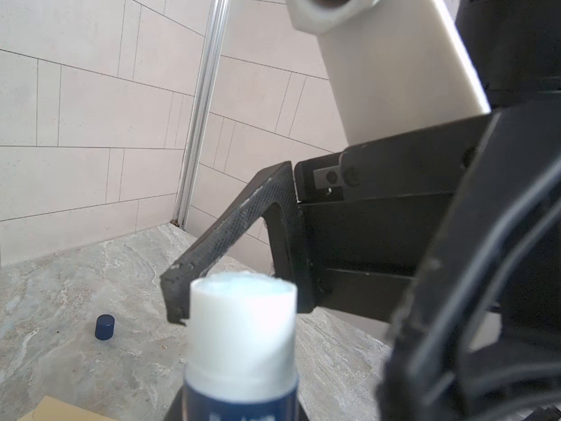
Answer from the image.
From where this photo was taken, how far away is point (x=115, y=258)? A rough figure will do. 587 millimeters.
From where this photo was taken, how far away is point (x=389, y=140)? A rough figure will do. 116 millimeters.
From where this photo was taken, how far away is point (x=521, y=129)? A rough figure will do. 83 millimeters.
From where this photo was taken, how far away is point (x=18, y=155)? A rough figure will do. 453 millimeters.
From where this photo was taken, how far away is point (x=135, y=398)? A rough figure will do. 348 millimeters.
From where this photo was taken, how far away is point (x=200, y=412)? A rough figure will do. 59 millimeters.
